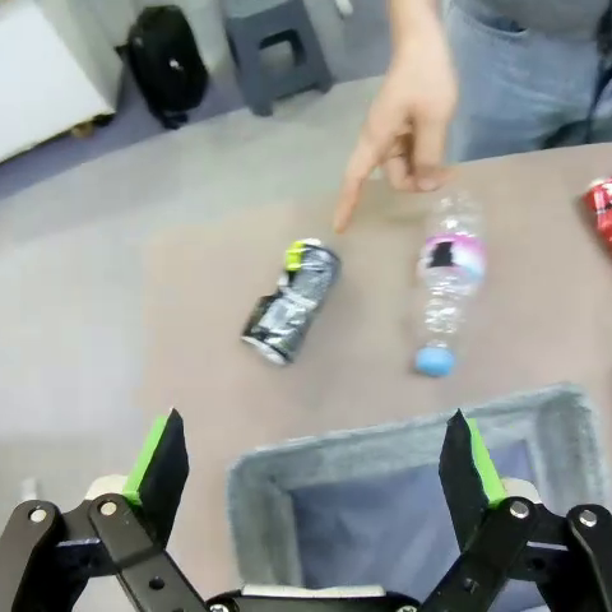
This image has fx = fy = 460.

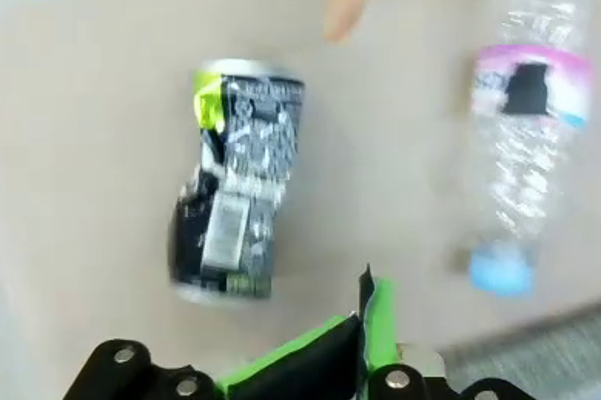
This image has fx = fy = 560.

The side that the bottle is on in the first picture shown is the right.
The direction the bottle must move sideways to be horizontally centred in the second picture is left.
